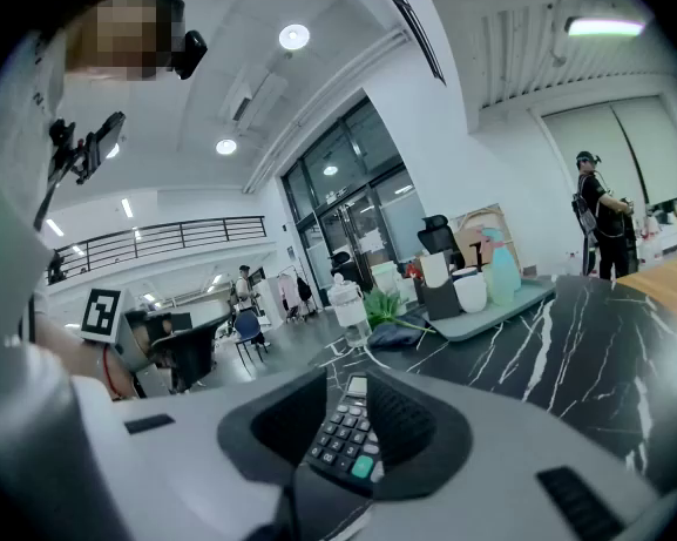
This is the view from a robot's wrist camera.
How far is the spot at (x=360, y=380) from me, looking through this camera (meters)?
0.240m
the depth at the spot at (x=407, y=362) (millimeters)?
302mm
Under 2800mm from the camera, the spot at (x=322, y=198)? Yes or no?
no
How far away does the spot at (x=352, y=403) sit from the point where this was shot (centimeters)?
21.2cm
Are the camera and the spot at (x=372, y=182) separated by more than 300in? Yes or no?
no
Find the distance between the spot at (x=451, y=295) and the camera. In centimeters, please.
40.8cm
